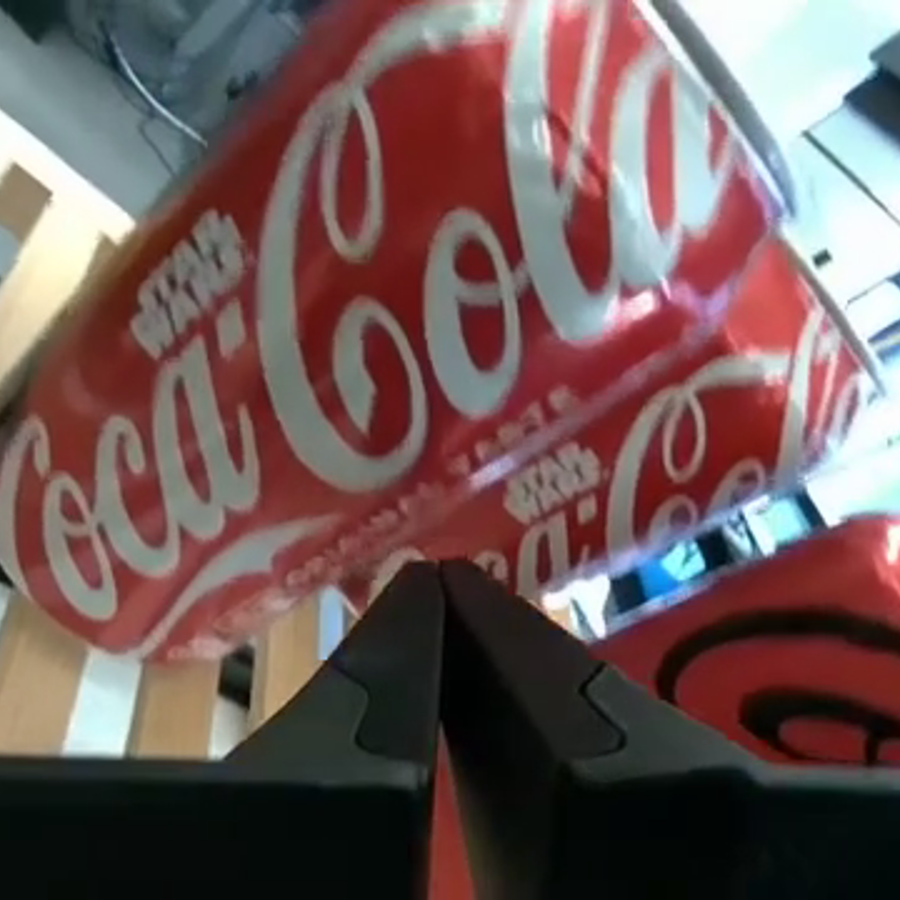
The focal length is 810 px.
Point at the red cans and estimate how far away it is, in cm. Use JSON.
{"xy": [403, 328], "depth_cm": 9.9}
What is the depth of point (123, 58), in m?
2.470
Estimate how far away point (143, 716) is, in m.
0.144
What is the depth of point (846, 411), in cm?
14.7
